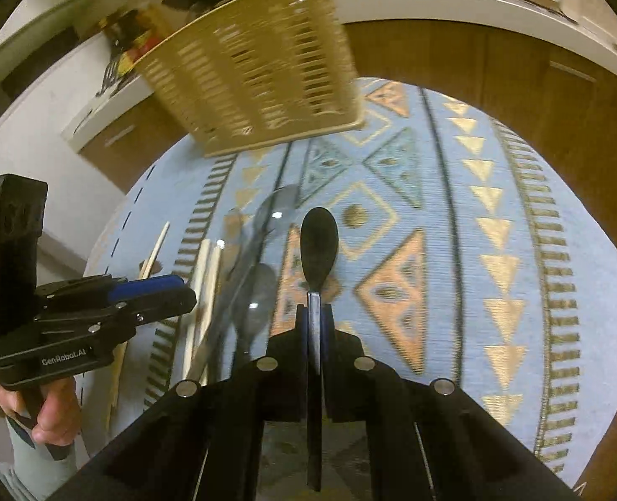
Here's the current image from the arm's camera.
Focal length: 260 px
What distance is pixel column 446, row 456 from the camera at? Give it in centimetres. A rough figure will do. 4 centimetres
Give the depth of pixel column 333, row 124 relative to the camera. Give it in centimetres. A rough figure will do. 21 centimetres
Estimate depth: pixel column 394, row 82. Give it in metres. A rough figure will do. 0.23 metres
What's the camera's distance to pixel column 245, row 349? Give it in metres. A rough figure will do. 0.15 metres
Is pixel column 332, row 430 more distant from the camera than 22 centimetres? no
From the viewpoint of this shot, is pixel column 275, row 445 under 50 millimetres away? no
